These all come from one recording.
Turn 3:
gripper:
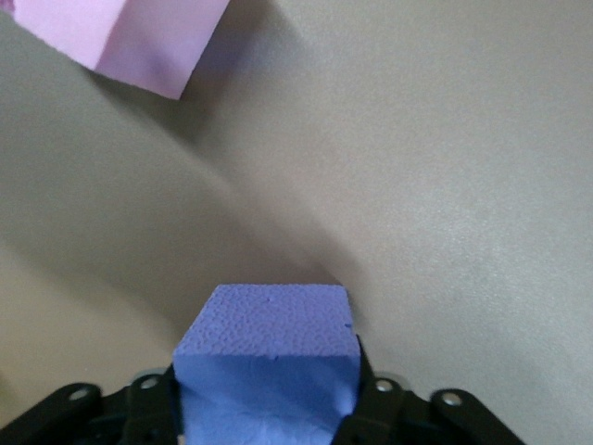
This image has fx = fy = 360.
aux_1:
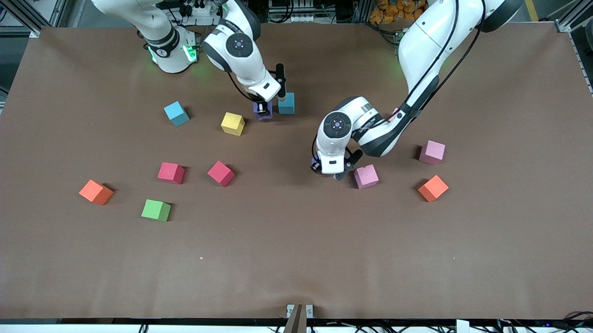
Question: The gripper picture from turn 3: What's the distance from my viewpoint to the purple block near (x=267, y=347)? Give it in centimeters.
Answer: 11.4 centimeters

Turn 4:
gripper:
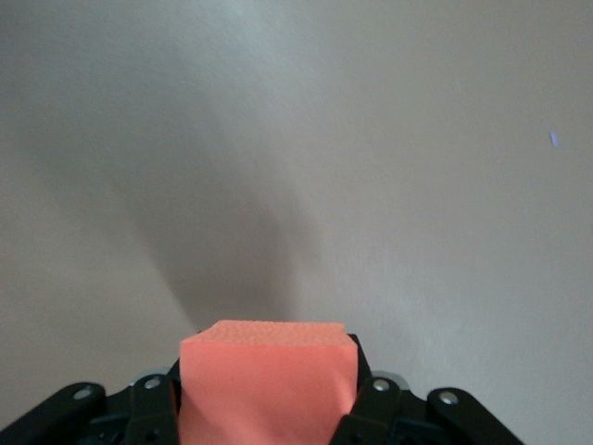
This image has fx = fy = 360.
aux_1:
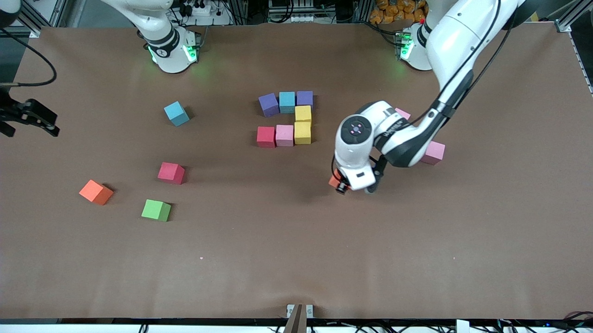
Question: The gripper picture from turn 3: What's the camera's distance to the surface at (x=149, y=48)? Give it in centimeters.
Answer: 10.8 centimeters

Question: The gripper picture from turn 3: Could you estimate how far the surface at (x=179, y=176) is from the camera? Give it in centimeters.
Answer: 15.9 centimeters

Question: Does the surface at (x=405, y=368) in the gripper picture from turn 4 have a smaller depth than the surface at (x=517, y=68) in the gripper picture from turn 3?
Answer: no

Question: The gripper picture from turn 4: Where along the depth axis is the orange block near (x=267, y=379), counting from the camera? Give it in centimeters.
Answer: 11.9 centimeters

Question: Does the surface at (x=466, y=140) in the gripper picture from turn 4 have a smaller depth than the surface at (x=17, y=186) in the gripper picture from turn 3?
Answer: no

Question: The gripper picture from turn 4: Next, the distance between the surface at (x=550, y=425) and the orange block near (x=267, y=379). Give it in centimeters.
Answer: 24.2 centimeters

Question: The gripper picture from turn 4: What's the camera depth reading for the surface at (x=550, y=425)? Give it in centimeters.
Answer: 24.8 centimeters

